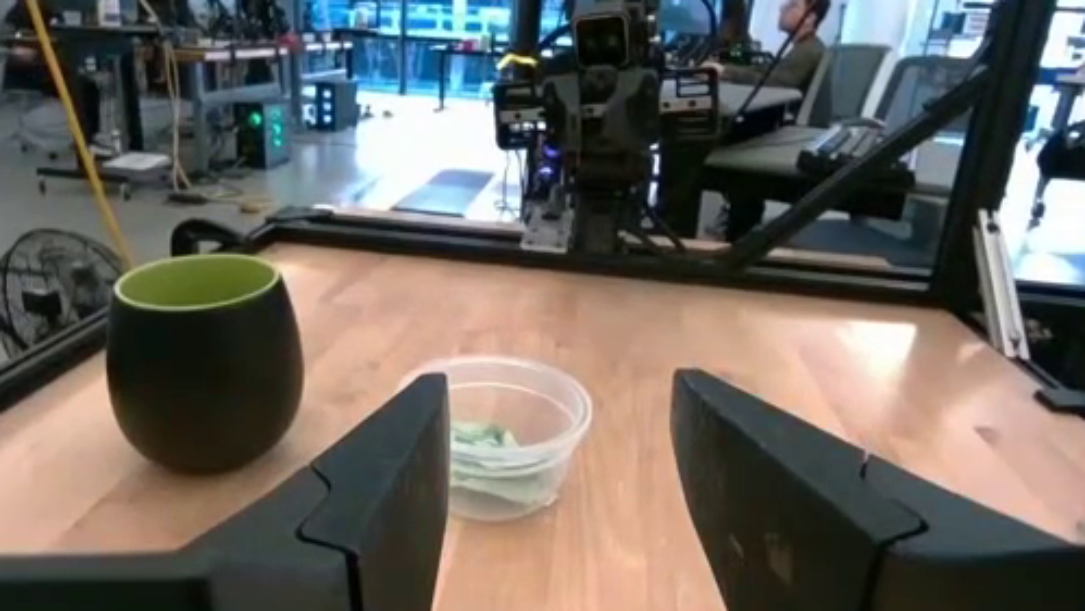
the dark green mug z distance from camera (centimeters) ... 36
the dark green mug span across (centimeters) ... 10
